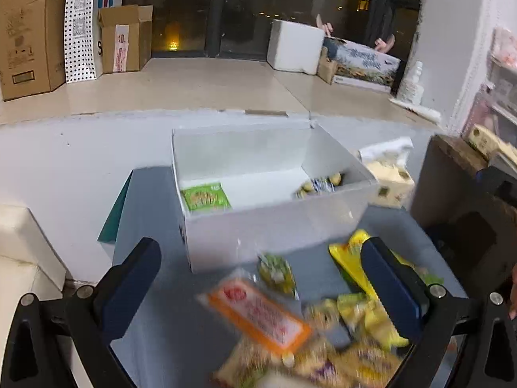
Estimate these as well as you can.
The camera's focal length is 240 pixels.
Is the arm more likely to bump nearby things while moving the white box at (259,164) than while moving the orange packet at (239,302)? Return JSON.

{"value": "yes"}

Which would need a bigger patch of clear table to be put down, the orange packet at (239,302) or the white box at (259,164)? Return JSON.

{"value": "the white box"}

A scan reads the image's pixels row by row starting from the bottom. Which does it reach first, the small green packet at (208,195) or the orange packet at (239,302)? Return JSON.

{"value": "the orange packet"}

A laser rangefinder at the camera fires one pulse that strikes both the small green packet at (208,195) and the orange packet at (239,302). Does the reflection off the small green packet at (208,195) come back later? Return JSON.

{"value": "yes"}

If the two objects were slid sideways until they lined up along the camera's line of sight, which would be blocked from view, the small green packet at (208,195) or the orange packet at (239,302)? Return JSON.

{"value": "the small green packet"}

